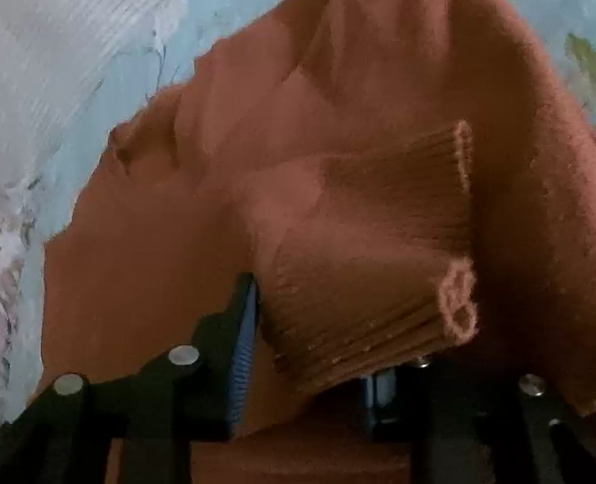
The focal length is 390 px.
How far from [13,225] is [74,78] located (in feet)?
1.105

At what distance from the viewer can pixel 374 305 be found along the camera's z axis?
0.083 metres

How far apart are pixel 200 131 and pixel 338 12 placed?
103 millimetres

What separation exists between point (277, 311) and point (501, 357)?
61 millimetres

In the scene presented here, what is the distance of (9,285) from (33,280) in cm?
12.9

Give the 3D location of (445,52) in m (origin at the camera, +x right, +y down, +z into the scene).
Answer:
(0.052, -0.064, 0.116)

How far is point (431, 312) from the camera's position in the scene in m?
0.073

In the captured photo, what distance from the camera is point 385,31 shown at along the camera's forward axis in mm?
132

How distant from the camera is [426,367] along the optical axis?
79 mm

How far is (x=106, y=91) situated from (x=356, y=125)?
39.0 cm

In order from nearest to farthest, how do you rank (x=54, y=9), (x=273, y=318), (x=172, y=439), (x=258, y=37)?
(x=172, y=439) → (x=273, y=318) → (x=258, y=37) → (x=54, y=9)

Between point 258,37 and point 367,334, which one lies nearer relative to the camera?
point 367,334

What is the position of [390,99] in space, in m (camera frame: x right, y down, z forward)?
(0.034, -0.051, 0.131)

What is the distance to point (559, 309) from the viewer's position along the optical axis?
0.072 meters

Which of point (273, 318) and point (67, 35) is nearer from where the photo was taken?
point (273, 318)

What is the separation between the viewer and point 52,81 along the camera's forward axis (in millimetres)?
409

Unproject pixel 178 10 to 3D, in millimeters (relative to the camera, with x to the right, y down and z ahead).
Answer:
(-121, -226, 322)

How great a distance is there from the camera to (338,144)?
14.4 cm

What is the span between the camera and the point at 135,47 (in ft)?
1.193

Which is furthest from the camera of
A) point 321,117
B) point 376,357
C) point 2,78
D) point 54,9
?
point 2,78

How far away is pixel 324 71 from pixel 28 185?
66.6 centimetres

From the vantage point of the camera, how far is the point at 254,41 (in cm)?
20.1

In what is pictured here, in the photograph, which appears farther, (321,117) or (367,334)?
(321,117)
